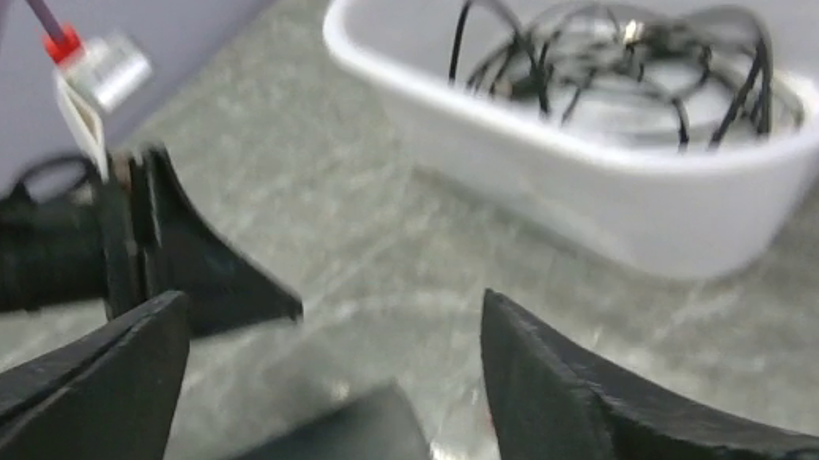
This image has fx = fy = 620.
how far from the red plug are the gripper tips right now
253 mm
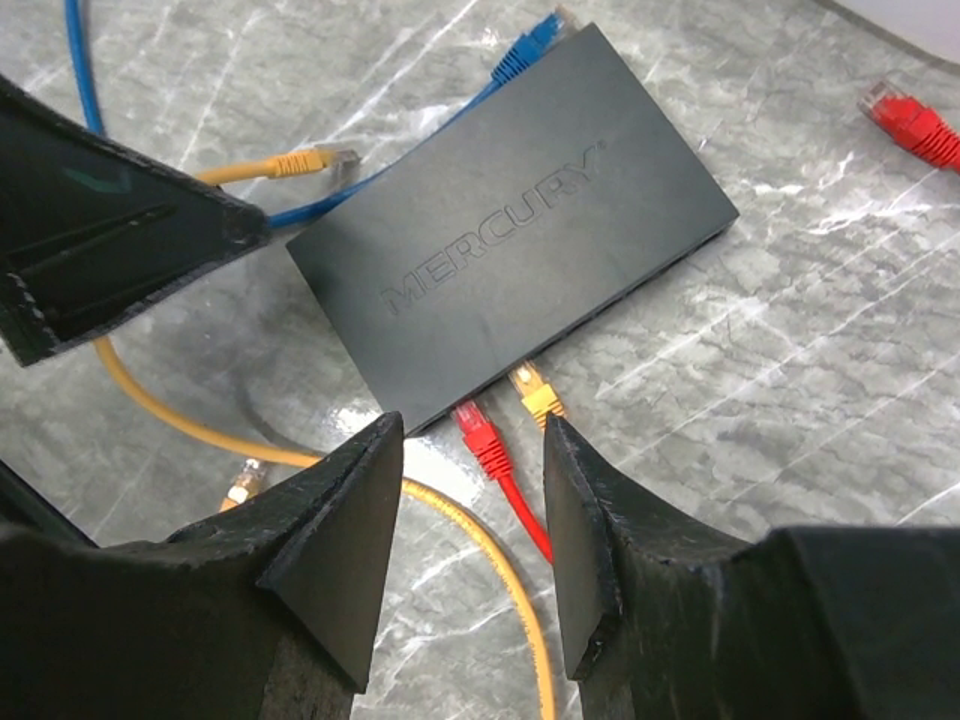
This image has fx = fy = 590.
how far from the red plug at (915, 126) are the gripper tips right now
214 mm
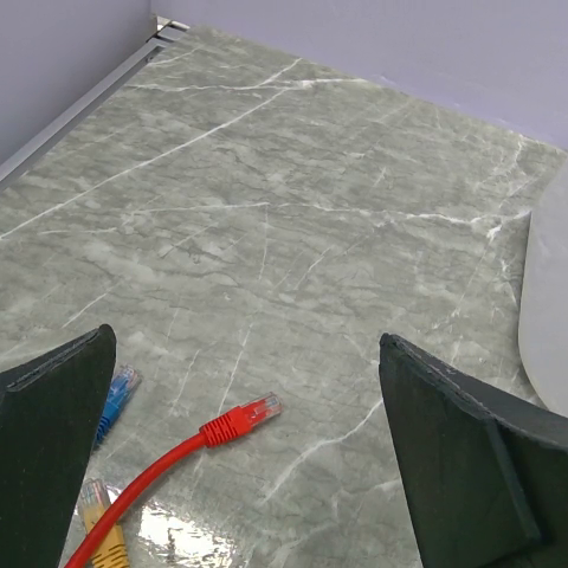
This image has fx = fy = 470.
how far from the yellow plug at (92, 509) are the gripper tips right now
117 mm
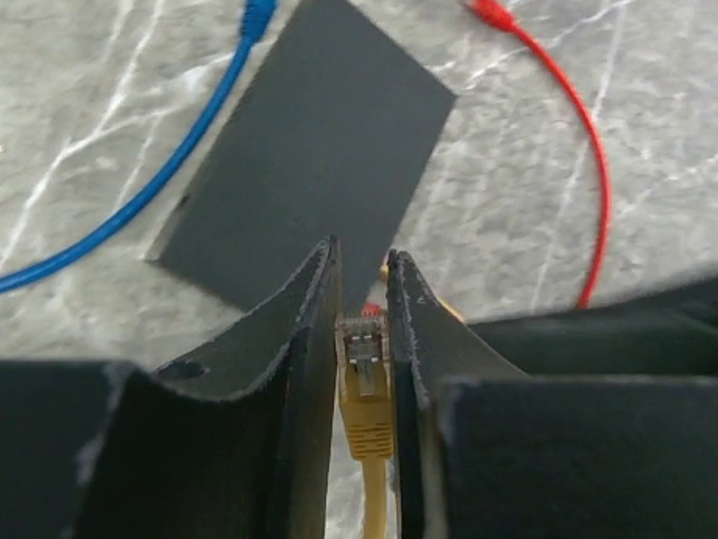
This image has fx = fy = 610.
how far from the red plug at (490, 11) are the gripper tips right now
283 mm
